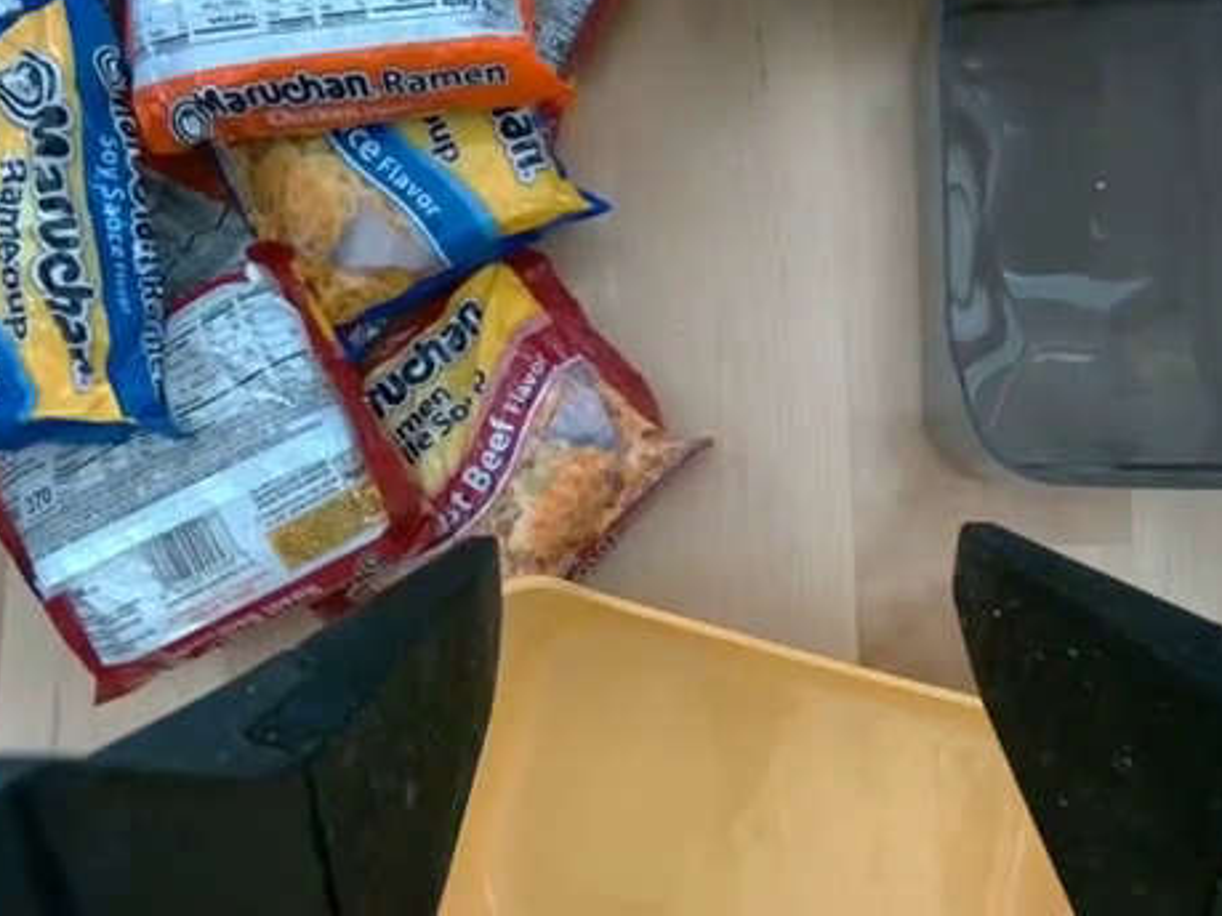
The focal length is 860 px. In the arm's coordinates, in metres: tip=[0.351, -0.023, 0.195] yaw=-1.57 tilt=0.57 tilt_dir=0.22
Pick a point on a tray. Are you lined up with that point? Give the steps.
Tray: pixel (720, 754)
Spot straight below the gripper: (749, 599)
Error right in the image ~ -0.011 m
Error up in the image ~ -0.053 m
Image right, in the arm's axes = (cos(yaw), sin(yaw)) = (cos(-1.57), sin(-1.57)) = (0.001, -1.000)
Image up, in the arm's axes = (-sin(yaw), cos(yaw)) = (1.000, 0.001)
Move = error right * image right + error up * image up = -0.011 * (0.001, -1.000) + (-0.053) * (1.000, 0.001) = (-0.053, 0.011) m
Goal = tip + move = (0.351, -0.023) + (-0.053, 0.011) = (0.298, -0.012) m
Distance to move = sqrt((-0.053)**2 + 0.011**2) = 0.054 m
Lined up (within 0.02 m)? 0.054 >= 0.02, so no
